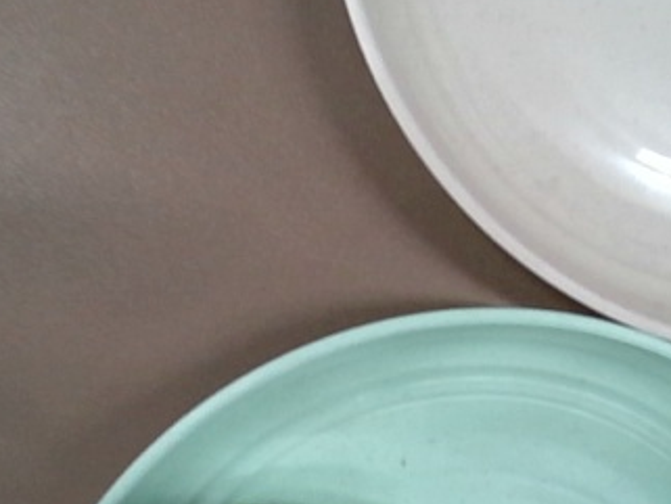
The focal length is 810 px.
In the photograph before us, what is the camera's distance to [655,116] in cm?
18.5

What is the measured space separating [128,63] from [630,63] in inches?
4.51

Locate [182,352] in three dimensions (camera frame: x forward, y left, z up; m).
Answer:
(0.190, 0.035, -0.023)

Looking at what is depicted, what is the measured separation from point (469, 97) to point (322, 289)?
5.4cm

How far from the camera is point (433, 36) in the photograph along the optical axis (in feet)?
0.582

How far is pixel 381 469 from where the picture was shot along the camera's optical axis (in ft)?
0.598

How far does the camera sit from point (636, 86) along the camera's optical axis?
0.607 feet

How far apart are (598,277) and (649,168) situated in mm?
34

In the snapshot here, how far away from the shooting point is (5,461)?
0.624 ft

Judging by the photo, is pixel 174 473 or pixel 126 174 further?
pixel 126 174

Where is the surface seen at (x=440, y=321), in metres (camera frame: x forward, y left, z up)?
(0.160, -0.021, -0.014)

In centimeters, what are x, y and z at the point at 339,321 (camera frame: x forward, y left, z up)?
(18.9, -0.1, -1.6)

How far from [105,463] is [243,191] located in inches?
2.77

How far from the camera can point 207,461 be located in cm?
17.2

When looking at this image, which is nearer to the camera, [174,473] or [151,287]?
[174,473]

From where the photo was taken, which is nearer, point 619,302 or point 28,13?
point 619,302

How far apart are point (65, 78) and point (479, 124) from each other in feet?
0.307

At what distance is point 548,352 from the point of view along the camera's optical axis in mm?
168

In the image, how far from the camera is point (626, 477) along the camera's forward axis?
0.587 ft

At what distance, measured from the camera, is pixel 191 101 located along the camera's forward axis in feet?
0.629

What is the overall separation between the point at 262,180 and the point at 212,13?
1.55 inches
